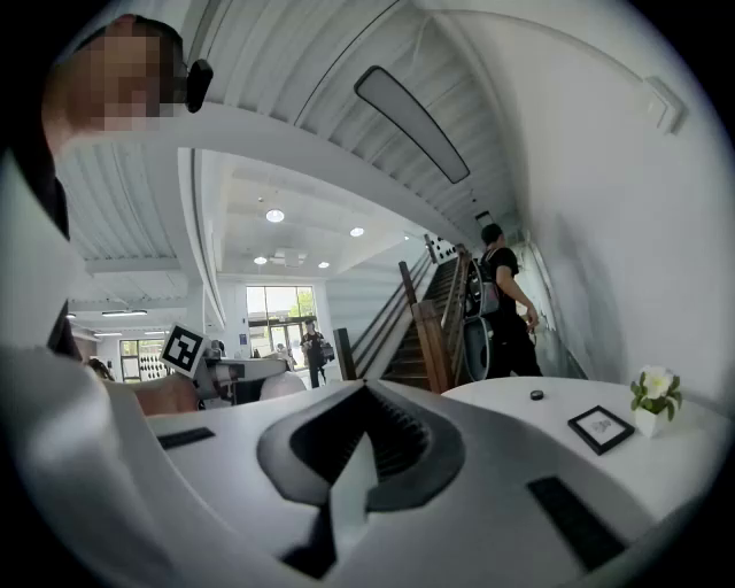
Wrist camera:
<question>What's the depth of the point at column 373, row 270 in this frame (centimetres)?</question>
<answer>351.5</answer>
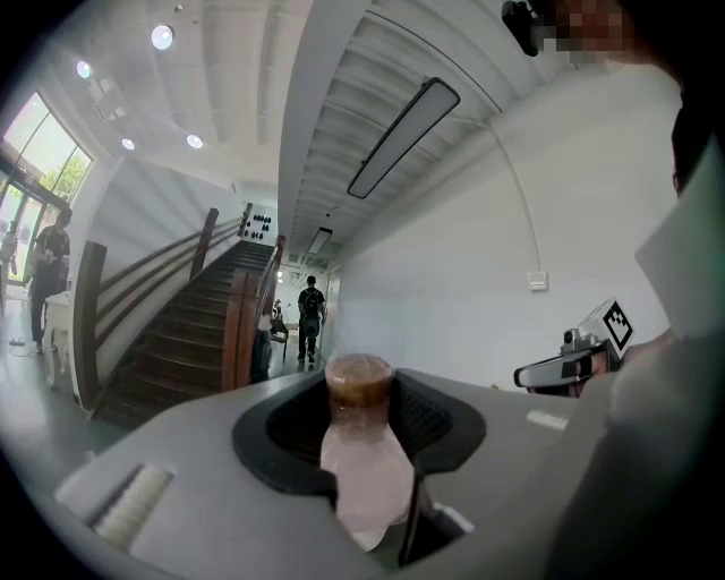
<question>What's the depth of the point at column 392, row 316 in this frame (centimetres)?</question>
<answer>172.6</answer>
